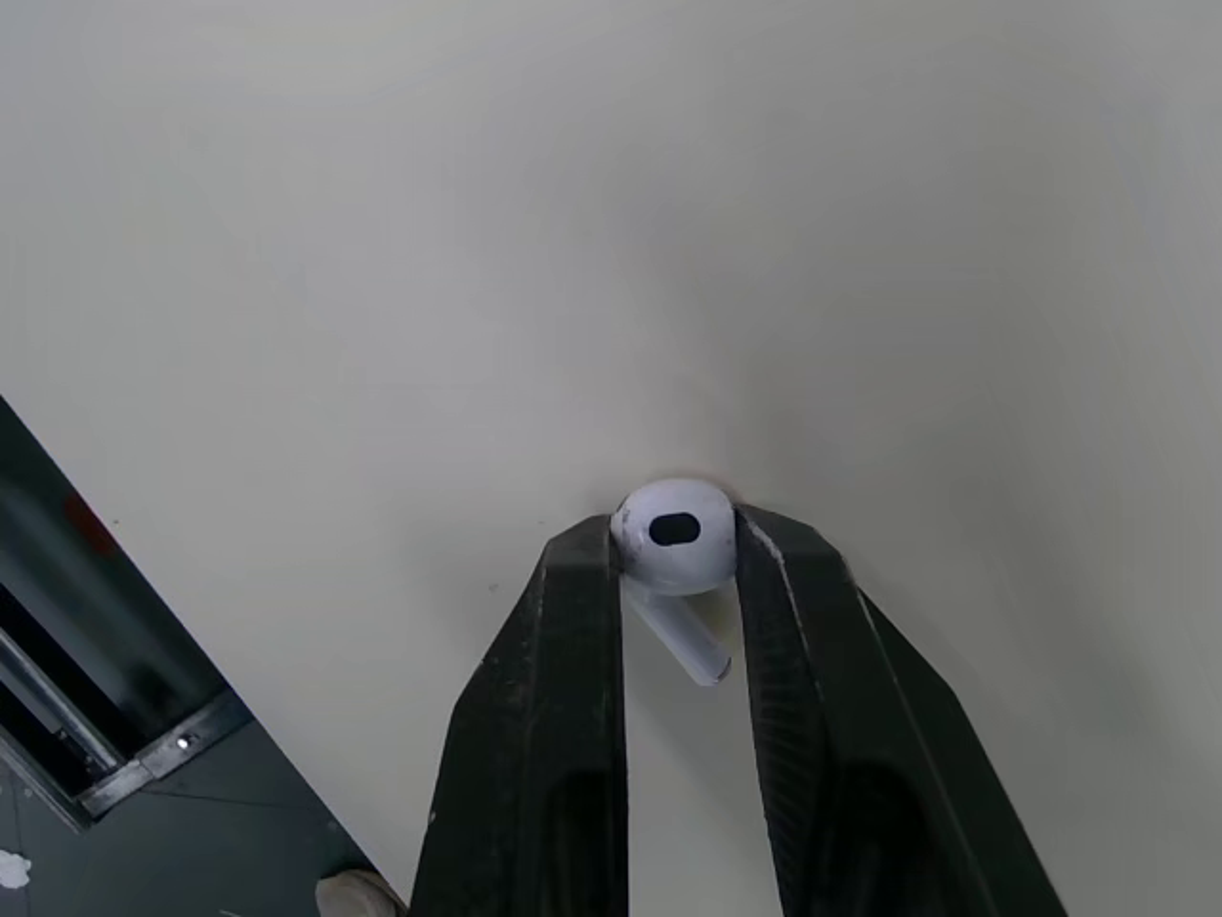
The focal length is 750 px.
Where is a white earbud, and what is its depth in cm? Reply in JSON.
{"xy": [673, 530], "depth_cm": 9.2}
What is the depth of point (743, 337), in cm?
9.4
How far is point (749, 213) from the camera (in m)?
0.09
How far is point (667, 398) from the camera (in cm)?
9.8
